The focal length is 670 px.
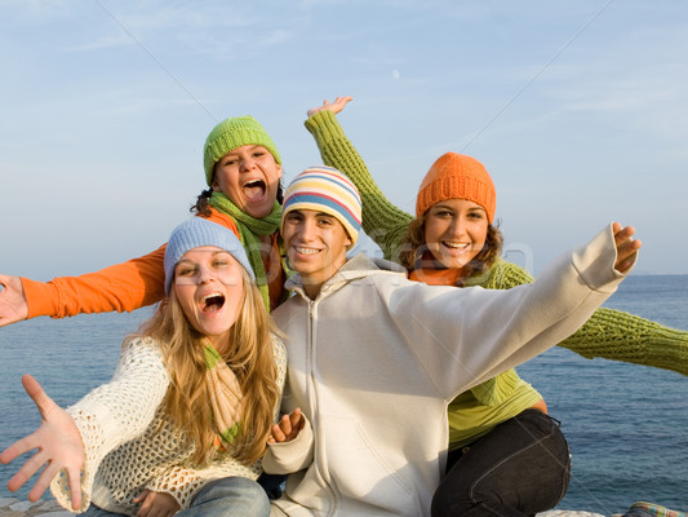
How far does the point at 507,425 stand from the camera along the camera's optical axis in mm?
3188

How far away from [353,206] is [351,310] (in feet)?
2.01

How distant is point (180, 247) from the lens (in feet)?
10.5

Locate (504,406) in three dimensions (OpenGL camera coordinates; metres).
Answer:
(0.78, -0.72, -3.27)

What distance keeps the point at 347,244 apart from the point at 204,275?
2.62 ft

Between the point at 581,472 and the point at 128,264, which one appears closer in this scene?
the point at 128,264

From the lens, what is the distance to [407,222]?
407 centimetres

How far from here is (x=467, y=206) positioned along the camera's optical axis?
3645 millimetres

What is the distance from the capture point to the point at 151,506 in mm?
2987

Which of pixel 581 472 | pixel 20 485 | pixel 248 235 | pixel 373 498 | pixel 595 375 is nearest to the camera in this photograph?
pixel 20 485

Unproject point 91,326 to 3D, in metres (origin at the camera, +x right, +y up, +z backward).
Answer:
(-23.29, -6.24, -62.12)

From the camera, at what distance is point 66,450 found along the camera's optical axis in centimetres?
213

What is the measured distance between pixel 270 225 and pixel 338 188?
0.69 m

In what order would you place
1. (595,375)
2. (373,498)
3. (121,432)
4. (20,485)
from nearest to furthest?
1. (20,485)
2. (121,432)
3. (373,498)
4. (595,375)

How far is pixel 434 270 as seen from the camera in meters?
3.68

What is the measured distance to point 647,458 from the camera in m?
19.7

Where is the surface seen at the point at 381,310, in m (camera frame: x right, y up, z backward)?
(0.17, -0.24, -3.11)

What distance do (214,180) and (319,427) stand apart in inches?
73.1

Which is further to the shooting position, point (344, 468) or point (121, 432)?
point (344, 468)

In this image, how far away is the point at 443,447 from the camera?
3.08m

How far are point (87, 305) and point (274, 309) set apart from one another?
969 mm

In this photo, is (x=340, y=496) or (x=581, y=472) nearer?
(x=340, y=496)

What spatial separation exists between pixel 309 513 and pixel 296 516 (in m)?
0.06
